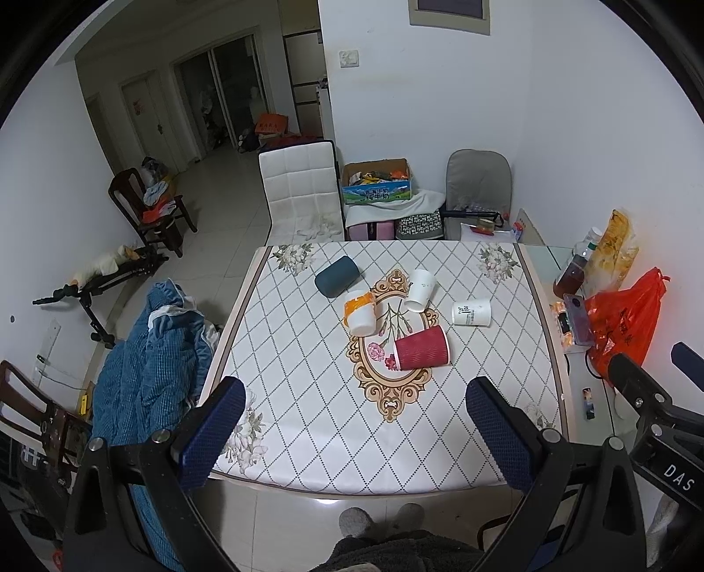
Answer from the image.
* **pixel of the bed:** Bed not visible
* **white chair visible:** Y
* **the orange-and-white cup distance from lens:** 60.8 cm
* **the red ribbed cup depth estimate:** 53.2 cm
